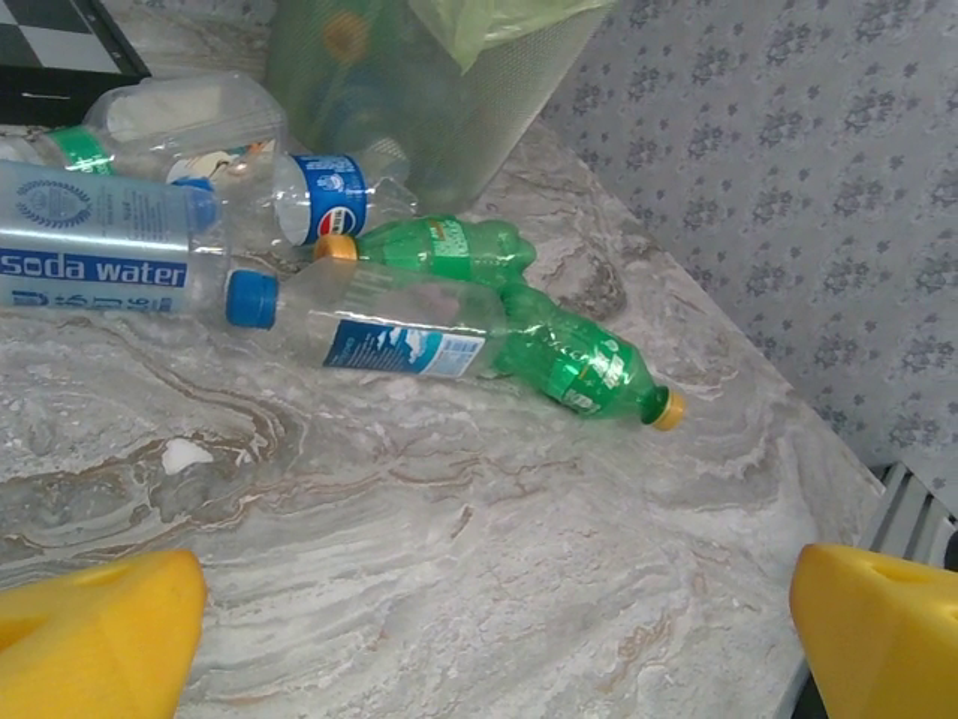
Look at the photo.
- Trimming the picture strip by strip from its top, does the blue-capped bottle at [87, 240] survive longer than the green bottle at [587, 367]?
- No
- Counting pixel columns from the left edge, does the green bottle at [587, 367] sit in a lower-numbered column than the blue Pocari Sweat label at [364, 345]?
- No
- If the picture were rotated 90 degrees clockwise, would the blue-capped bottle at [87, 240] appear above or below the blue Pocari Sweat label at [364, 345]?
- Above
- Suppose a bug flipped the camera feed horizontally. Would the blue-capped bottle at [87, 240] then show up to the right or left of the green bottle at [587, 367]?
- Right
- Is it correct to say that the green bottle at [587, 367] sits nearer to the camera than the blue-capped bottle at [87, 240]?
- No
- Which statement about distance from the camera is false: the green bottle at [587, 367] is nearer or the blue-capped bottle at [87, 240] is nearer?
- The green bottle is nearer
